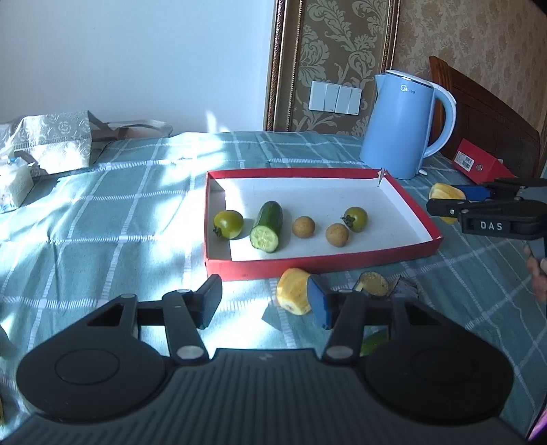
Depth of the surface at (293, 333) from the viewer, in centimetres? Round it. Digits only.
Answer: 22
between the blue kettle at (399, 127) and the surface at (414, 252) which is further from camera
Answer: blue kettle at (399, 127)
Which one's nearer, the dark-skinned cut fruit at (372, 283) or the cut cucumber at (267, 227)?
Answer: dark-skinned cut fruit
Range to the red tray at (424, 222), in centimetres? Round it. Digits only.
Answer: 33
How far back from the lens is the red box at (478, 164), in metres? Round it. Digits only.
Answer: 0.52
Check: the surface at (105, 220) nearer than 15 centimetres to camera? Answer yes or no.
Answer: No.
